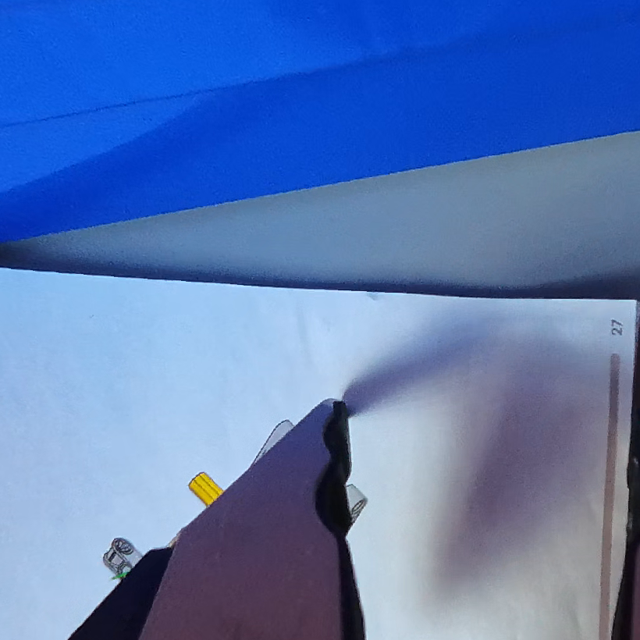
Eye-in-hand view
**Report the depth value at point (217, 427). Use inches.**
6.4

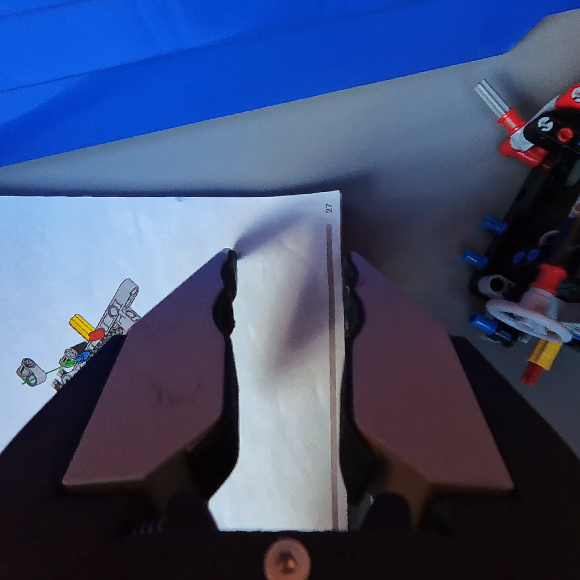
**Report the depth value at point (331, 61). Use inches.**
5.5

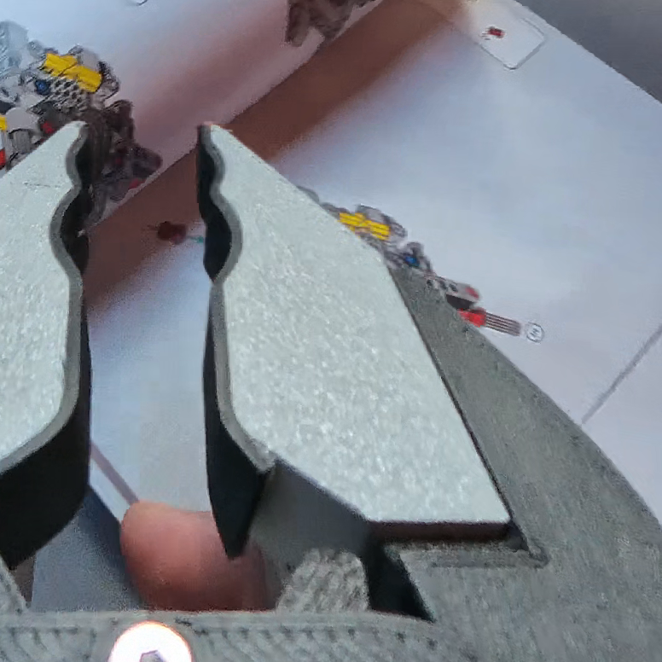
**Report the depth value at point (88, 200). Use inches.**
4.7

